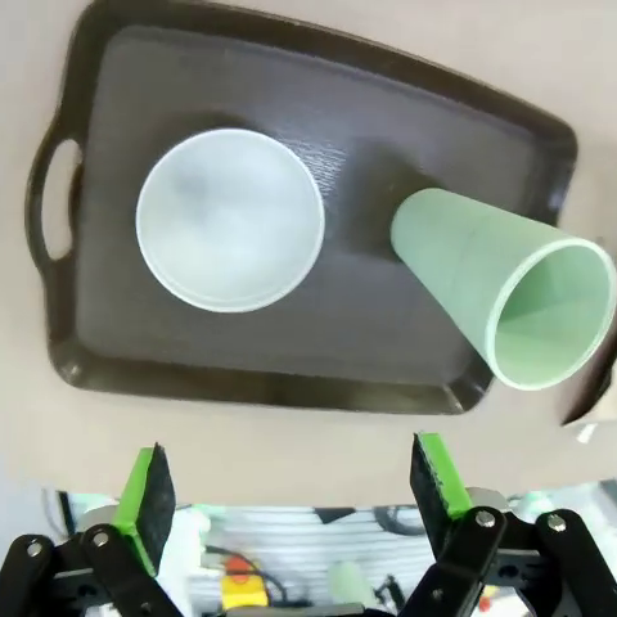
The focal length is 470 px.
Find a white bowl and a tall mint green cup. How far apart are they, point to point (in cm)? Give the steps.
White bowl: pixel (230, 208), depth ≈ 31.1 cm
Tall mint green cup: pixel (519, 318), depth ≈ 29.2 cm
Difference across the image ≈ 20.8 cm
Depth difference = 31.1 - 29.2 = 1.9 cm
Total distance = √(difference across the image² + depth difference²) = √(20.8² + 1.9²) = 20.9 cm
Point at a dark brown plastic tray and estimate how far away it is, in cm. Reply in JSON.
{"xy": [384, 125], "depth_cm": 31.9}
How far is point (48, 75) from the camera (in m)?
0.25
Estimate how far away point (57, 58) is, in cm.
24.6
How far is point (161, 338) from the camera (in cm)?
35.5
